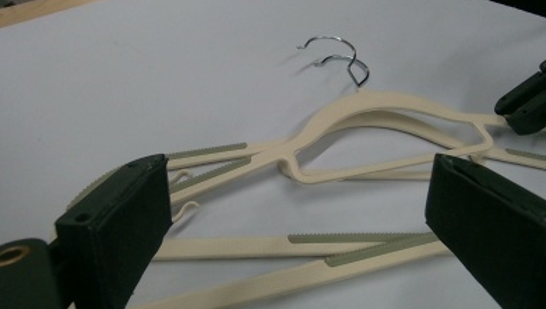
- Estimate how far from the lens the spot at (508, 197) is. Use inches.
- 2.7 inches or so.
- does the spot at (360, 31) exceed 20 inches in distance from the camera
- no
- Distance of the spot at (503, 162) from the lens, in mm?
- Roughly 234 millimetres from the viewpoint.
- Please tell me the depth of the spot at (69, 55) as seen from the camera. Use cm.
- Looks like 28.2 centimetres.
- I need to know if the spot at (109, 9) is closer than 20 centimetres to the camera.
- no
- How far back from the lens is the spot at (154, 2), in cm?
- About 36.1 centimetres.
